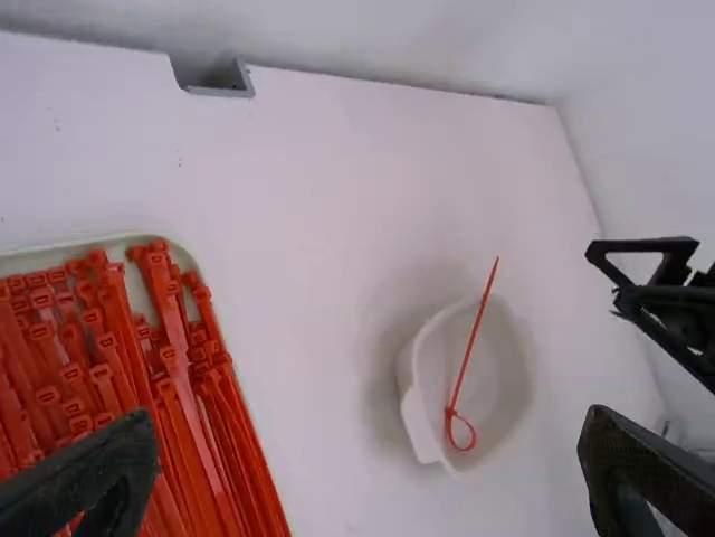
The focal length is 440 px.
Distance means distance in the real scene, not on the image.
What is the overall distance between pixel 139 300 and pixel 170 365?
0.044 meters

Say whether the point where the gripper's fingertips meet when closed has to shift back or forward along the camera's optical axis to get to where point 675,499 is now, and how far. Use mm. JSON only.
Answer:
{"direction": "back", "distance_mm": 29}

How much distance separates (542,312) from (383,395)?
0.351m

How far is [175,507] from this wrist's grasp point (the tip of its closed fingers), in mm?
198

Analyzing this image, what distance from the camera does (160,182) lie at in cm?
29.3

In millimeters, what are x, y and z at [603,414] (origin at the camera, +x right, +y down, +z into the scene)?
(47, 28, 86)

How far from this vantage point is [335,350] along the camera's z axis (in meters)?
0.359

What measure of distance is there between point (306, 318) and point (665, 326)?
0.252 metres

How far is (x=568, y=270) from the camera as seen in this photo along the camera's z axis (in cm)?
74.2

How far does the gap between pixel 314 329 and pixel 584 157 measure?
2.669 feet

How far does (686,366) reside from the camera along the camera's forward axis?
0.850 ft

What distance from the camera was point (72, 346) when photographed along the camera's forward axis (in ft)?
0.729

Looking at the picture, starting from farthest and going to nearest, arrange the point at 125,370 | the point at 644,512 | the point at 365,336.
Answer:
1. the point at 365,336
2. the point at 125,370
3. the point at 644,512

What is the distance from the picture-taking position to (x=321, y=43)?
1.357ft

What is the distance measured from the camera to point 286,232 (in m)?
0.355

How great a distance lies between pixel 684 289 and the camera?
0.257 m

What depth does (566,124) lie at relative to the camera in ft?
3.047

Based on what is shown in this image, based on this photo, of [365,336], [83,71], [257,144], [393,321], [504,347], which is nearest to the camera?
[83,71]

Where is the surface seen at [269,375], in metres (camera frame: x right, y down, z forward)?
(-0.070, 0.073, 0.312)

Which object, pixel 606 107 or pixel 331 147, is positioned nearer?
pixel 331 147

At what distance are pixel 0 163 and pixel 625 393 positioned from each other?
35.48 inches

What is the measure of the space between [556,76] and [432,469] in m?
0.698

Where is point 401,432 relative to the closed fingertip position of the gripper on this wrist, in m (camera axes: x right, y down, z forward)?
(0.030, 0.107, 0.291)

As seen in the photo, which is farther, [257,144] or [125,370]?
[257,144]

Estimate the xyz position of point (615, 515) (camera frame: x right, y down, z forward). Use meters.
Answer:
(0.047, 0.046, 0.082)

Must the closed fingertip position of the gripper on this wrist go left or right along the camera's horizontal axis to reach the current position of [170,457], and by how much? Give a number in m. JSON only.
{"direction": "left", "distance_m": 0.109}

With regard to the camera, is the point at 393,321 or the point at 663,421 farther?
the point at 663,421
